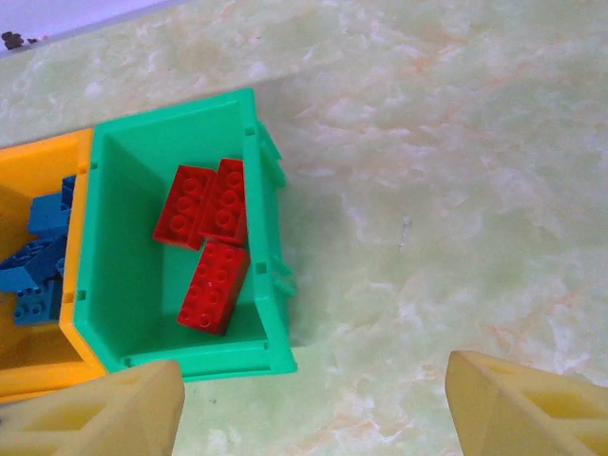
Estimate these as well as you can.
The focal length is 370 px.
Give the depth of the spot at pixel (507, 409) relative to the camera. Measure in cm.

6.6 cm

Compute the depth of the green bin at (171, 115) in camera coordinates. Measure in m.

0.250 m

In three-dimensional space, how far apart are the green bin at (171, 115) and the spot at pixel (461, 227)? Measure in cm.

21.7 cm

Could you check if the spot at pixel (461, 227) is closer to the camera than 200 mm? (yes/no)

No

